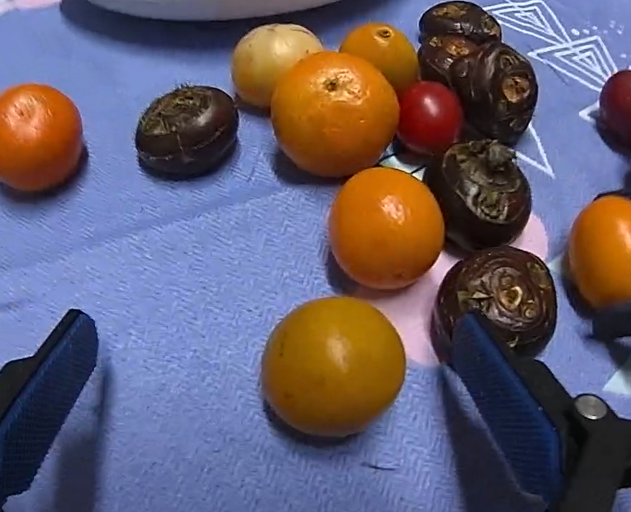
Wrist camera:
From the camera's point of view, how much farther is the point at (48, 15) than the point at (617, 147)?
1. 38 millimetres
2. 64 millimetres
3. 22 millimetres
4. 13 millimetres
1
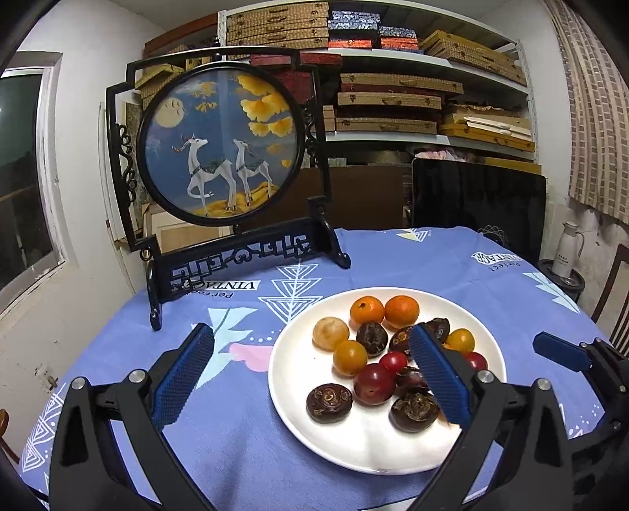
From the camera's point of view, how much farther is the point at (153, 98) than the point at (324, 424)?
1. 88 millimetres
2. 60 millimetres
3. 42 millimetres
1
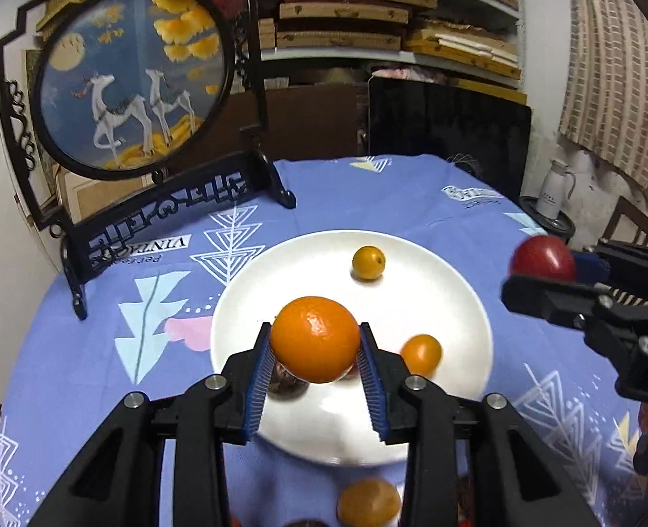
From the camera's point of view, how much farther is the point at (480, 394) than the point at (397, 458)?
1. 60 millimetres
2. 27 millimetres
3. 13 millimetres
2
